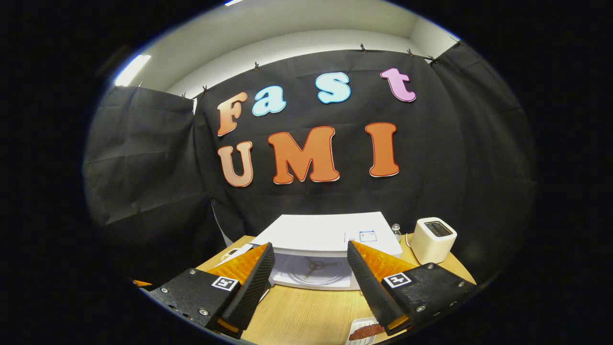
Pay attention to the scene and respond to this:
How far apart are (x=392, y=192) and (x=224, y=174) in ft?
3.487

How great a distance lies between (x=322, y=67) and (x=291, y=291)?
1243mm

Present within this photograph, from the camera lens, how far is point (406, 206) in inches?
27.51

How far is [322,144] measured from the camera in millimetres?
744

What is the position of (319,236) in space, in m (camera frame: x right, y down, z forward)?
(0.035, 0.201, 0.417)

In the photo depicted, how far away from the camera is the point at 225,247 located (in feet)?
3.485

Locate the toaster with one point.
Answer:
(434, 239)

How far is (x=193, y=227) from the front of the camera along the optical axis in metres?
0.849

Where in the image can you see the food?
(366, 331)

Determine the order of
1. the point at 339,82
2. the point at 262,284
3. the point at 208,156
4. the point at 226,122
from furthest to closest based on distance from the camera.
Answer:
1. the point at 208,156
2. the point at 226,122
3. the point at 339,82
4. the point at 262,284

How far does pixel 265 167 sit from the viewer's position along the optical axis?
2.754 feet

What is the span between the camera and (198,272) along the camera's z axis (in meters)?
0.064

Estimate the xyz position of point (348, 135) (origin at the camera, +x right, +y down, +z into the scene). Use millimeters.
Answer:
(204, -231, 716)

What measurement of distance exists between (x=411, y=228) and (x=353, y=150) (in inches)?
24.86

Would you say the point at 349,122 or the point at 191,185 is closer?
the point at 349,122

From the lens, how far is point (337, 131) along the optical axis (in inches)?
28.40

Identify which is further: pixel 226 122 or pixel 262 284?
pixel 226 122

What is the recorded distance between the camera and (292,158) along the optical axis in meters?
0.785

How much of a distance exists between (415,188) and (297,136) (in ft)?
2.340
